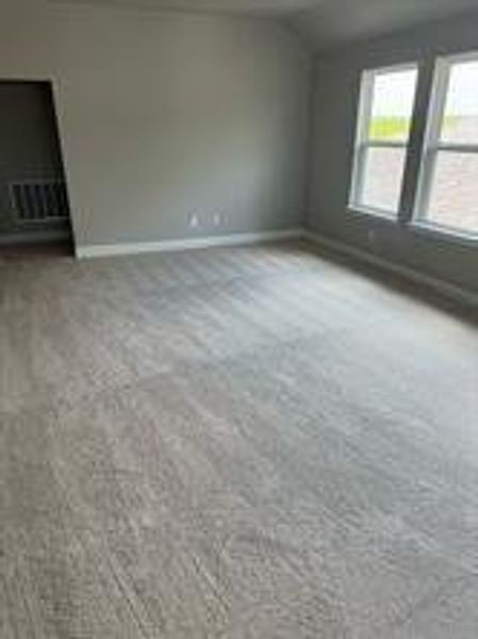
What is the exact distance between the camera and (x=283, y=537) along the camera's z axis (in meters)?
1.94

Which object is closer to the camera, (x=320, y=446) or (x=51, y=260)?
(x=320, y=446)

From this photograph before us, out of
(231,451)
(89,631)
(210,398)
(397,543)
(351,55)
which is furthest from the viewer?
(351,55)

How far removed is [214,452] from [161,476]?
1.00ft

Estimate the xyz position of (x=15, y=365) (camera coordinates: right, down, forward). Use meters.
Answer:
(-1.49, 0.31, 3.23)

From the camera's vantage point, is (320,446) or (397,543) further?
(320,446)

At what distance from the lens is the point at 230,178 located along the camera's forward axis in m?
6.07

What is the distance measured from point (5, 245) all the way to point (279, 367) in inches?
177

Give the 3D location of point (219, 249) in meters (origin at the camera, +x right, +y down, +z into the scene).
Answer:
(-0.24, -0.88, 6.11)

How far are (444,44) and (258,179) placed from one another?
2607 millimetres

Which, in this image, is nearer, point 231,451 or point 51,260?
point 231,451

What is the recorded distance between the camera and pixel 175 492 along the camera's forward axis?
2.16m

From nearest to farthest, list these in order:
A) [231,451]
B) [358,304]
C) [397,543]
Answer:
[397,543], [231,451], [358,304]

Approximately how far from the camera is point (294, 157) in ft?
20.9

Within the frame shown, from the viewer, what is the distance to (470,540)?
1937 millimetres

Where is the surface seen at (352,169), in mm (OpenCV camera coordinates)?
(1328, -1744, 5664)

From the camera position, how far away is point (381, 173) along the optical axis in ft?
17.4

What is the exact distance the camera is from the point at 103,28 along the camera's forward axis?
4.97 metres

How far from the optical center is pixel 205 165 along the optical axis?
589 cm

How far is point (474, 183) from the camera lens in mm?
4258

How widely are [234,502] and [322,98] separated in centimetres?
535

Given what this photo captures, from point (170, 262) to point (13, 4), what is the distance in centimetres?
286

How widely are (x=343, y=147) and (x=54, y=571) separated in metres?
5.32
